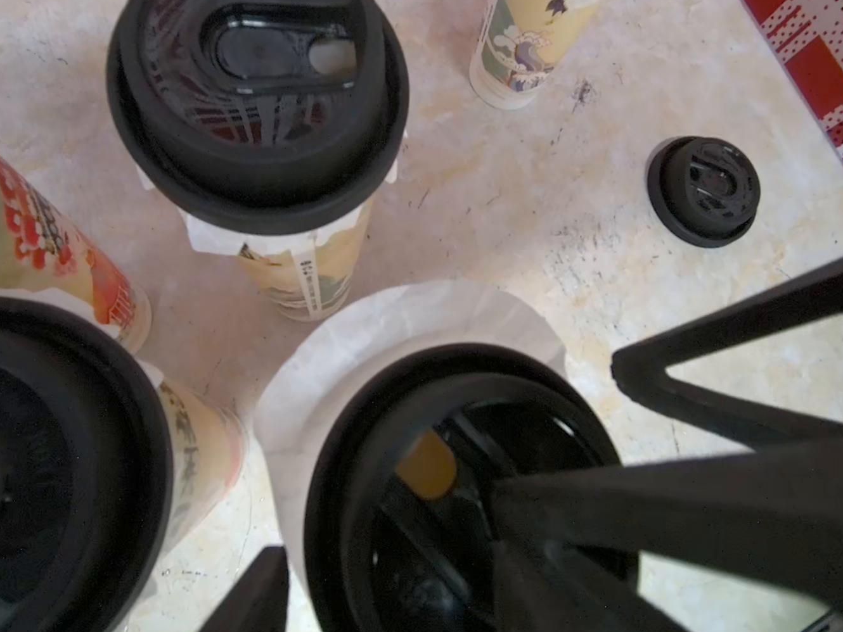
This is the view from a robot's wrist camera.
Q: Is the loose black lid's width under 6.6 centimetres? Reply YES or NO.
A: NO
